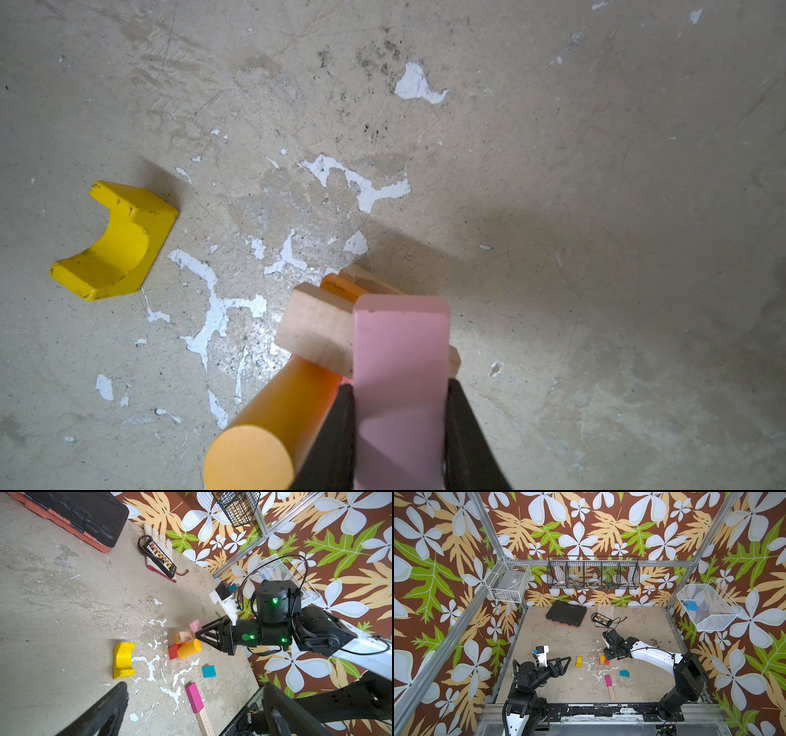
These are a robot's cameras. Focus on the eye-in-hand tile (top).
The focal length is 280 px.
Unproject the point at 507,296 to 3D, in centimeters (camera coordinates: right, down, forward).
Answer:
(6.9, 3.0, 16.8)

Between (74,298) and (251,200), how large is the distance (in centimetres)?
13.7

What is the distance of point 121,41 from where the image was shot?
17.7cm

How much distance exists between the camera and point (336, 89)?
0.17 meters

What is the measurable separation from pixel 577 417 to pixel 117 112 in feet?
1.11

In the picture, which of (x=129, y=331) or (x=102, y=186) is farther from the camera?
(x=129, y=331)

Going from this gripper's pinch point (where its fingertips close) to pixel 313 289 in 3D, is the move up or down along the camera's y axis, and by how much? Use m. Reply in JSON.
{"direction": "up", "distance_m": 0.032}

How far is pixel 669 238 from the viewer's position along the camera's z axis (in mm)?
162

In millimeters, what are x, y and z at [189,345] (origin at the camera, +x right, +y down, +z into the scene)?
(-133, 62, 180)

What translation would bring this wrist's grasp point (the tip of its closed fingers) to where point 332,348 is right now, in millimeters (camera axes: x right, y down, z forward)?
(-24, -10, 19)

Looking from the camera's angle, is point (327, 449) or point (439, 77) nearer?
point (327, 449)

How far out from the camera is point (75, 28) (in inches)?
7.03

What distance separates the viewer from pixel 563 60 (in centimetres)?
16.3

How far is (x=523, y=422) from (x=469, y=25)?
227 mm

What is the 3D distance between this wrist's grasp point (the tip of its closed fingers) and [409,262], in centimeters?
8.7

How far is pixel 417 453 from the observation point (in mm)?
84

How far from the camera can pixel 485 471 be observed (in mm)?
62

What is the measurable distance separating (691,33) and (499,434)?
248 mm

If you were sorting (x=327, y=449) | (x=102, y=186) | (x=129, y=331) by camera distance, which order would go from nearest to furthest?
(x=327, y=449)
(x=102, y=186)
(x=129, y=331)

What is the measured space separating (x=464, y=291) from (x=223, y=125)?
0.589 ft

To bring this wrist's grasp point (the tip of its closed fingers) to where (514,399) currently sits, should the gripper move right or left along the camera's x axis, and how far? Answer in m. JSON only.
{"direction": "right", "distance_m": 0.076}

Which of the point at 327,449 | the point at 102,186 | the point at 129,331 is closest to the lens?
the point at 327,449

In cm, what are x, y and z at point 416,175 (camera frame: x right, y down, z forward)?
(1.4, -3.9, 16.9)

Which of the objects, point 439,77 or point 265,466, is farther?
point 439,77

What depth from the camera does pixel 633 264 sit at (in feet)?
0.54

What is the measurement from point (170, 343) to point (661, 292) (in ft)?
1.00

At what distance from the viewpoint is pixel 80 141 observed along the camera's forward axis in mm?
181
